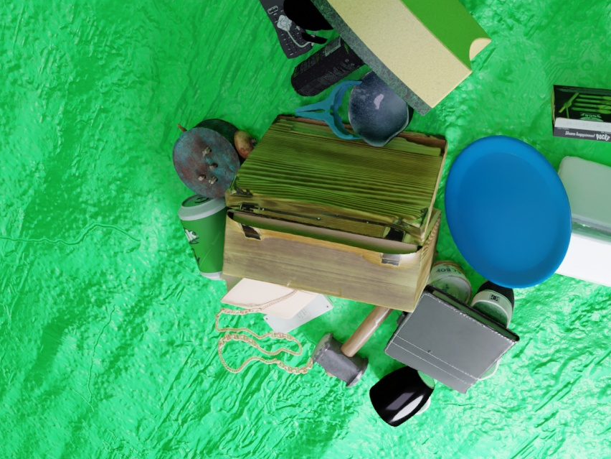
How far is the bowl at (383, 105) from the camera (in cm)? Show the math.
Opposite edges: (352, 87), (400, 132)
Physical size ≈ 9.6 cm
Size in pixels = √((400 - 352)² + (132 - 87)²) = 66 px
Focal length ≈ 660 px
Distance from the camera = focal length × physical size / size in pixels = 660 × 9.6 / 66 = 96.0 cm
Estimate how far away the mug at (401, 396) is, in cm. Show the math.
Opposite edges: (381, 418), (433, 387)
Physical size ≈ 10.9 cm
Size in pixels = √((433 - 381)² + (418 - 387)²) = 61 px
Distance from the camera = focal length × physical size / size in pixels = 660 × 10.9 / 61 = 117.9 cm
